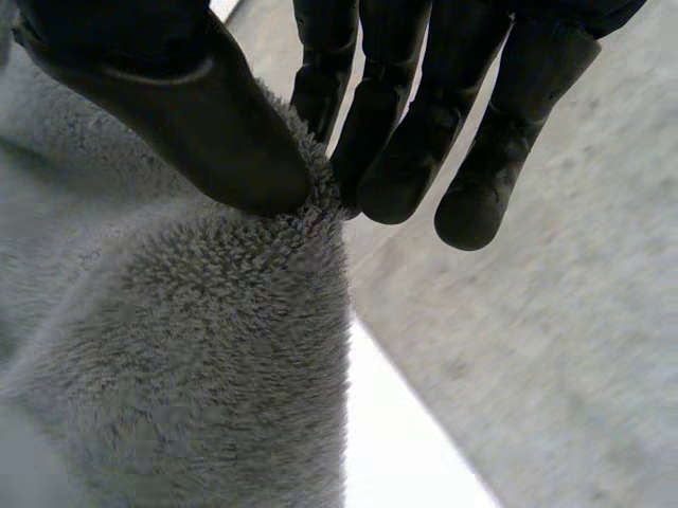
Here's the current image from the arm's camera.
What distance separates the point at (527, 492) from the camera?
50.7 centimetres
How far is it from the point at (527, 492) over to the point at (638, 422)?
15.4 centimetres
Distance, the point at (570, 126) to the point at (479, 435)?
41.2 centimetres
How much distance lies between the point at (568, 130) and the point at (470, 283), point to point?
22.8 centimetres
Depth reading at the point at (503, 324)?
53.9 centimetres
